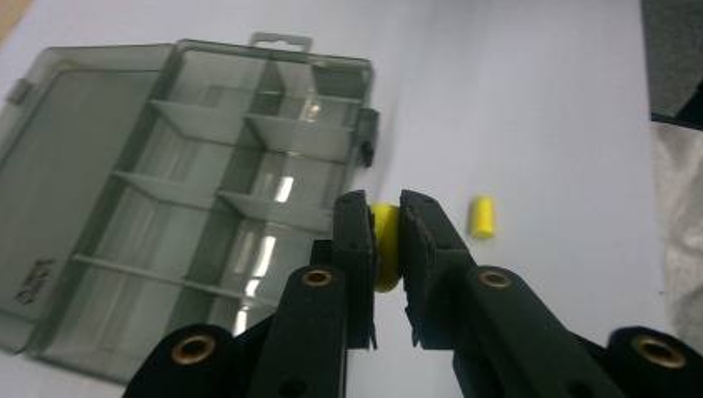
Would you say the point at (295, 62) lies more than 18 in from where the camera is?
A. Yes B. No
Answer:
B. No
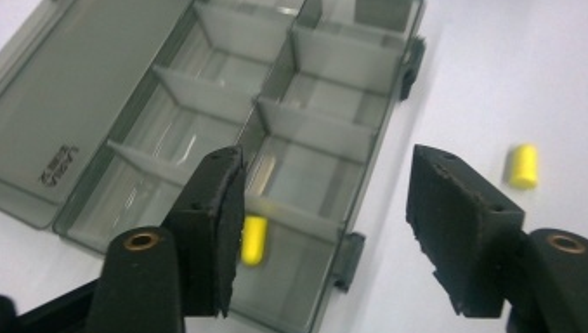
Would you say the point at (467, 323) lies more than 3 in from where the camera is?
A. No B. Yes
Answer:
B. Yes
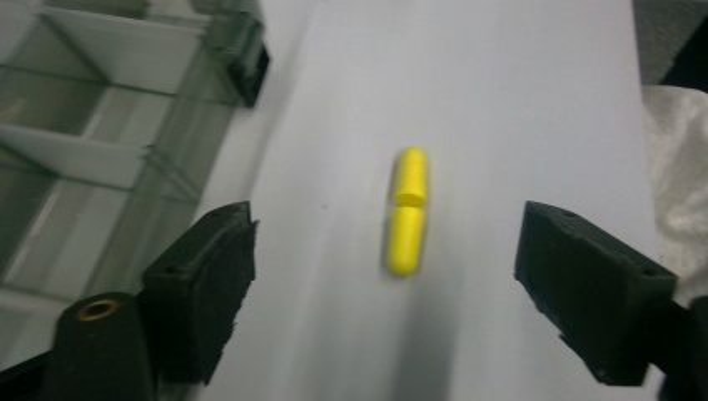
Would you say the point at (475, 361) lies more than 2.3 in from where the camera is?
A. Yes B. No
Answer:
A. Yes
